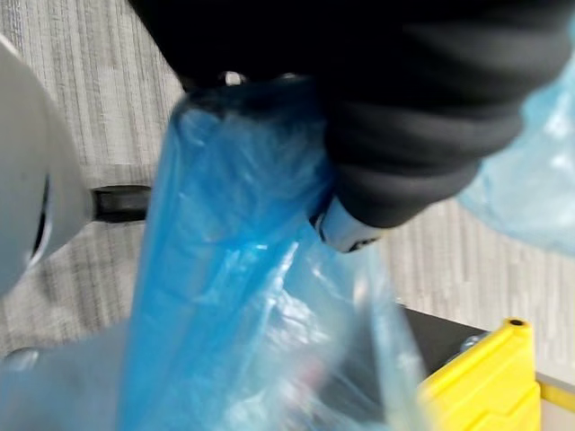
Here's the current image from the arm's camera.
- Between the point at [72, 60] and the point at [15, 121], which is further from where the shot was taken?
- the point at [72, 60]
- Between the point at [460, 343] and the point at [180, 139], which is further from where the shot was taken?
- the point at [460, 343]
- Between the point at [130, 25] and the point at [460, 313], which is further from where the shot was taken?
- the point at [460, 313]
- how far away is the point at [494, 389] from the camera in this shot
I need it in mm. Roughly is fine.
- approx. 367 millimetres
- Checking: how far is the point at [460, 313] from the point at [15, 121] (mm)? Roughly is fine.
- approx. 1356 millimetres
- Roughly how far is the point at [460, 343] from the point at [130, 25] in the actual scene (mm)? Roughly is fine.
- approx. 846 millimetres
